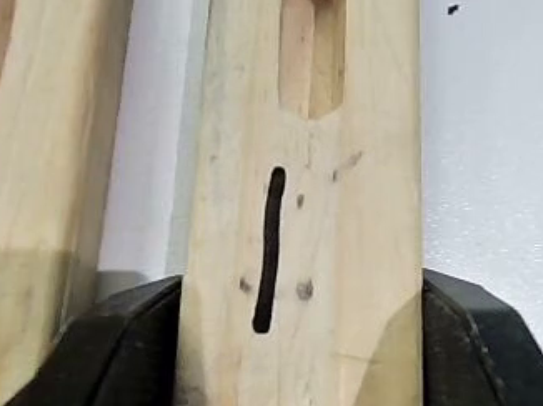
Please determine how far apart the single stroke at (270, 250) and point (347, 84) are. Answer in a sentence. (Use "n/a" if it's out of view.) It's about 35 mm.
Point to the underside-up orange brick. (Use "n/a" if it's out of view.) n/a
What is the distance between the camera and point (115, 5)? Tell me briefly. Maybe 116 mm.
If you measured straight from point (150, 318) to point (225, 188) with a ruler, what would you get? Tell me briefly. Around 27 mm.
